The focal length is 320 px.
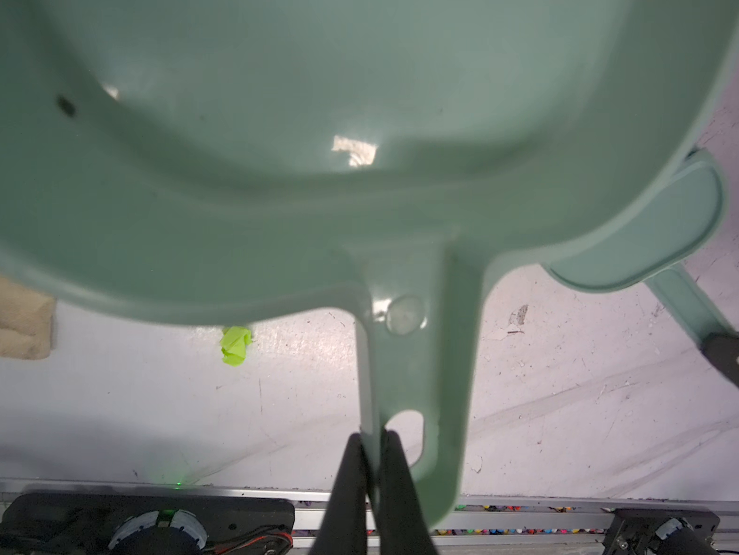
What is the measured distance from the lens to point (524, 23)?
0.230 ft

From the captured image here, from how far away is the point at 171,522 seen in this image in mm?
223

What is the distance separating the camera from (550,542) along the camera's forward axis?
387mm

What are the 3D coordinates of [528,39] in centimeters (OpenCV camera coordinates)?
(3.7, -5.1, 7.2)

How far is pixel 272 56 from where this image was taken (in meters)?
0.062

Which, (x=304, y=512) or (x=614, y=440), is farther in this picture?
(x=614, y=440)

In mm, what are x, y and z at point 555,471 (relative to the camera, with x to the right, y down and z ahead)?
(207, 201, 353)

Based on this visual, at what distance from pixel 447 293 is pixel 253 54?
0.197ft

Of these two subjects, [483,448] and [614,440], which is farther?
[614,440]

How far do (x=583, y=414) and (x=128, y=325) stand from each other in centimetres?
42.7

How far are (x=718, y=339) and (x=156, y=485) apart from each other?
40.6 cm

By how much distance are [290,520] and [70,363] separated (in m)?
0.203

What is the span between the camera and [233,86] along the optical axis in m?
0.063

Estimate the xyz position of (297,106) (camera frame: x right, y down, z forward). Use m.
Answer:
(-0.015, -0.034, 0.068)

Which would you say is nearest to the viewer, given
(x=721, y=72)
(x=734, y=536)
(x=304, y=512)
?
(x=721, y=72)

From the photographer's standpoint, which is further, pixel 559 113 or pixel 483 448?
pixel 483 448

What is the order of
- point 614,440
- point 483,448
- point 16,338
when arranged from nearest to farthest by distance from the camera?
1. point 16,338
2. point 483,448
3. point 614,440

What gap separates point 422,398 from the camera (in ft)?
0.276

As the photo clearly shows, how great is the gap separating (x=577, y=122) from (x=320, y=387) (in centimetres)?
23.7

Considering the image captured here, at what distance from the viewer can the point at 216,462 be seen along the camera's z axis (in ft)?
0.867

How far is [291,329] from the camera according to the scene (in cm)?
24.5

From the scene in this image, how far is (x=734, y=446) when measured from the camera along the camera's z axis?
1.402ft

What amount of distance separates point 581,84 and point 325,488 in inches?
12.62
